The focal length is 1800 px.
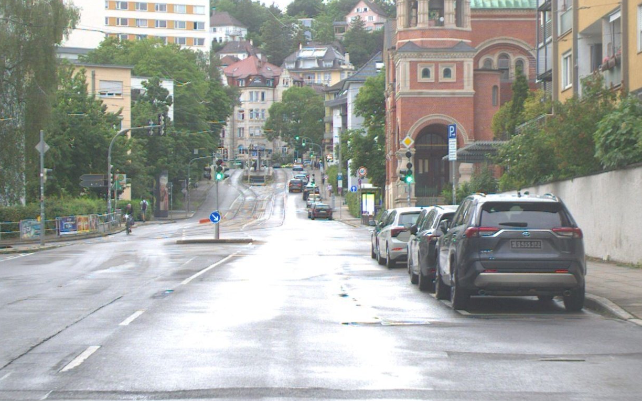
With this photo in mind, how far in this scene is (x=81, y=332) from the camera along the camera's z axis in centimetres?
2075

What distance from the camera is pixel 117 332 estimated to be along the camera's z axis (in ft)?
68.0

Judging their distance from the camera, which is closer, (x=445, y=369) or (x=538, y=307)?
(x=445, y=369)

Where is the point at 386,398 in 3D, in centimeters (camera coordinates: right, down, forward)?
(52, 157, 1432)

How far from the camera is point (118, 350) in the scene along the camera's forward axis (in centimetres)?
1833

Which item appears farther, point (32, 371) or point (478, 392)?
point (32, 371)

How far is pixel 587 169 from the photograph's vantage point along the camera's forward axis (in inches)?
1669

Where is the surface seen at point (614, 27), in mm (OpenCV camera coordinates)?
(10203, -5968, 62522)

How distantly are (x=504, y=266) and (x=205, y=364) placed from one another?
8.44 meters

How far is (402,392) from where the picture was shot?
47.5ft

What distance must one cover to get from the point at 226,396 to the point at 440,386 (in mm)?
1916

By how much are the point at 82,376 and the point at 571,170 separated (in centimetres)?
3272

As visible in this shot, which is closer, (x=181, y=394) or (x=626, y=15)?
(x=181, y=394)

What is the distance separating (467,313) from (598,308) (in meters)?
2.33

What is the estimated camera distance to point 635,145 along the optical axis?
124 feet

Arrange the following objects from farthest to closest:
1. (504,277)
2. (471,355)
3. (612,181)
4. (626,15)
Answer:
(626,15), (612,181), (504,277), (471,355)

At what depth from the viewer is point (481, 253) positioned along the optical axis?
24994 millimetres

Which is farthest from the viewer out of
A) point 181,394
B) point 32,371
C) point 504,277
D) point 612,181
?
point 612,181

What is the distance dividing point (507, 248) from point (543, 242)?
1.60ft

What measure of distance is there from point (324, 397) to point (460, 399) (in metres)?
1.08

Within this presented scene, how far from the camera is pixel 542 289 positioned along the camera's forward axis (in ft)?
81.1

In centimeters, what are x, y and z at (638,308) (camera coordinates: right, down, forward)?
(433, 147, 2453)

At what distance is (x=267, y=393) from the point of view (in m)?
14.4
